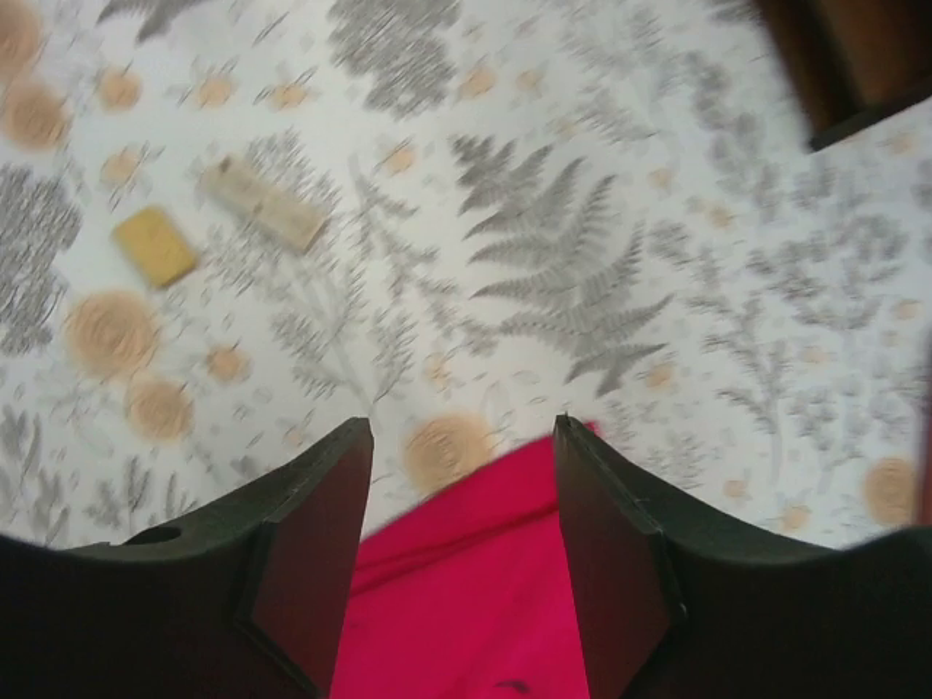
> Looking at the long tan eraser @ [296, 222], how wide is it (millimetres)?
approx. 19 millimetres
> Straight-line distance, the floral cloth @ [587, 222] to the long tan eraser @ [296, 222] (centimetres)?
approx. 14.9 centimetres
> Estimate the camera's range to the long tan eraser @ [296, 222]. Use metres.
approx. 0.270 metres
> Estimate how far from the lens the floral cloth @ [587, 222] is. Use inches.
approx. 12.0 inches
